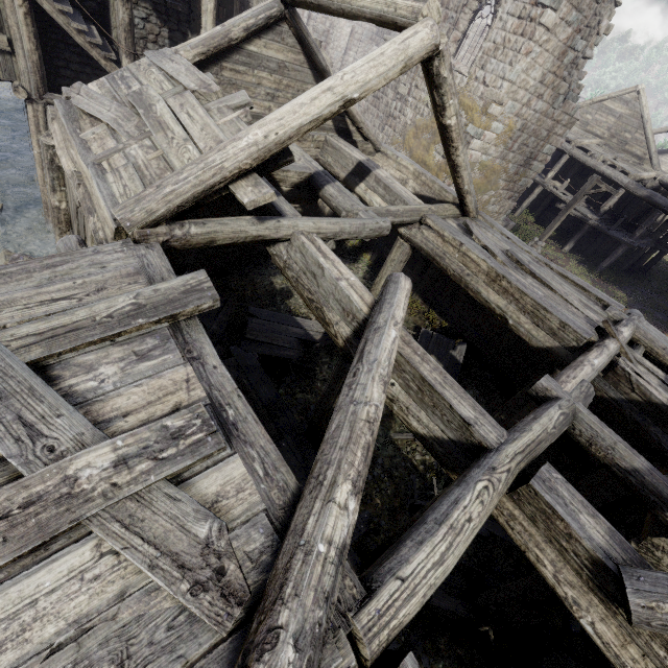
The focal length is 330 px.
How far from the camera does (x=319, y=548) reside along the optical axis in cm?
206

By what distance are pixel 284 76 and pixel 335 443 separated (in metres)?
9.54

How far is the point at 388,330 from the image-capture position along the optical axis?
388cm

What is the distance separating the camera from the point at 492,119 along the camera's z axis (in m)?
13.7

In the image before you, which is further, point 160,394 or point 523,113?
point 523,113

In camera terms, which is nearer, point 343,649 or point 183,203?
point 343,649

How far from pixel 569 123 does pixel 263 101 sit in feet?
50.5

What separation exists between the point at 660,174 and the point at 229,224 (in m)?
27.0

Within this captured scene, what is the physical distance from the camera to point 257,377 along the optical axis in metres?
6.96

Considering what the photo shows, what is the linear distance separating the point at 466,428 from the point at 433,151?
15.8 metres

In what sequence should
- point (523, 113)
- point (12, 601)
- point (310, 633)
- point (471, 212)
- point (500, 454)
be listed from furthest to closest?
point (523, 113) > point (471, 212) > point (500, 454) > point (12, 601) > point (310, 633)

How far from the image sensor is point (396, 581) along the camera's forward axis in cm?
235

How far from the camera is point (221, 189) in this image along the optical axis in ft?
15.0

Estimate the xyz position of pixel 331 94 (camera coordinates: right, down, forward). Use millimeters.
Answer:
(-35, -3230, 4504)

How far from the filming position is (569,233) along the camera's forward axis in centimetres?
2391

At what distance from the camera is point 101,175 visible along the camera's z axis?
4.88 meters

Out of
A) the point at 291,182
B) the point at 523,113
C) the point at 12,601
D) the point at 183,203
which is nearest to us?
the point at 12,601

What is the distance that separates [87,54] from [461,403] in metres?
15.4

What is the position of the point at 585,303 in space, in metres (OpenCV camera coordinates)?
(5.71, -0.70, 7.60)

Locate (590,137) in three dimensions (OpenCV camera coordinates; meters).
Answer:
(17.18, -13.19, 22.39)

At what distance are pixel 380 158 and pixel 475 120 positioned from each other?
5.55 meters

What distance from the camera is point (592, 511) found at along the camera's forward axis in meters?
3.46

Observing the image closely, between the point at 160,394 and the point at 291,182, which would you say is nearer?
the point at 160,394
